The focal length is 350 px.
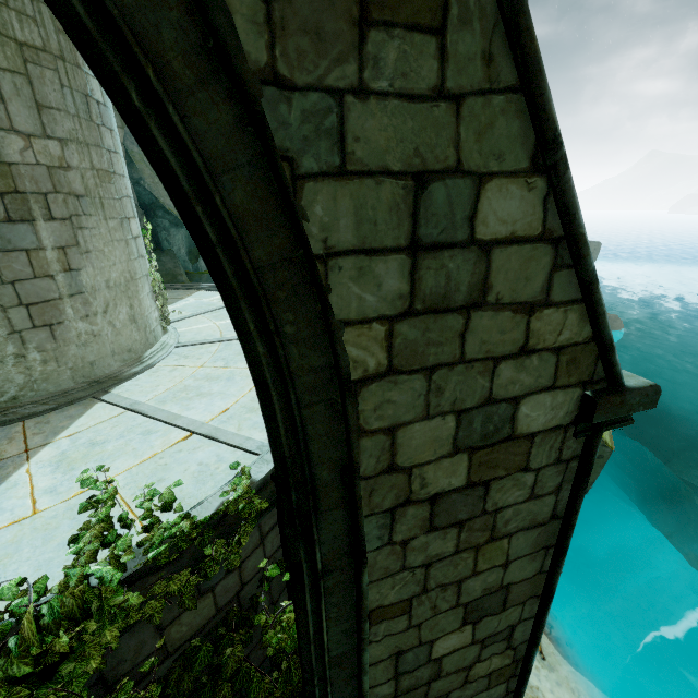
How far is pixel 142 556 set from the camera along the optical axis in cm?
300

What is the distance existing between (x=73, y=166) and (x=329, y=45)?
6501 mm

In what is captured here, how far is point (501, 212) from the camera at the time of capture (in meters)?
1.60

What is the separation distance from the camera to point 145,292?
24.6ft

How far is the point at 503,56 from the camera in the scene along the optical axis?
1363 millimetres

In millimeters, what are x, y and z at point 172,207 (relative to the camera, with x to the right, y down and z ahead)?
(-7176, -5754, 14219)

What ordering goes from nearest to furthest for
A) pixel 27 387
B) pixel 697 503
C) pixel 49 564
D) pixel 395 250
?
pixel 395 250, pixel 49 564, pixel 27 387, pixel 697 503

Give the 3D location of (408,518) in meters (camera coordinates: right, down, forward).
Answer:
(0.37, 1.04, 2.15)

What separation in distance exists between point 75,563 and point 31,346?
4153 millimetres

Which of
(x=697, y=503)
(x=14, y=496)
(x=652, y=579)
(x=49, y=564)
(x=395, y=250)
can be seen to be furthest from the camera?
(x=697, y=503)

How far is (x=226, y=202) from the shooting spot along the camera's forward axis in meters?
1.31

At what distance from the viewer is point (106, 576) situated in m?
2.68

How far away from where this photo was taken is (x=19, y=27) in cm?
478

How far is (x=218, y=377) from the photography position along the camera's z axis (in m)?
6.59

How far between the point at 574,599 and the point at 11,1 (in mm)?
14698

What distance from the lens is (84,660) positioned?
260 centimetres

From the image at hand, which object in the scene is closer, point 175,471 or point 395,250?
point 395,250

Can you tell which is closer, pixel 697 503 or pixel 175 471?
pixel 175 471

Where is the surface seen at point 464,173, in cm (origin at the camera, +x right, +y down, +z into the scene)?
(49, -74, 148)

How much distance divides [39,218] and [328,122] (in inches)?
243

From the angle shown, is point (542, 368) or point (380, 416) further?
point (542, 368)

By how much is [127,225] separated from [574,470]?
26.6 feet

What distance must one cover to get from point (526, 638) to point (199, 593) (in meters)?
3.18
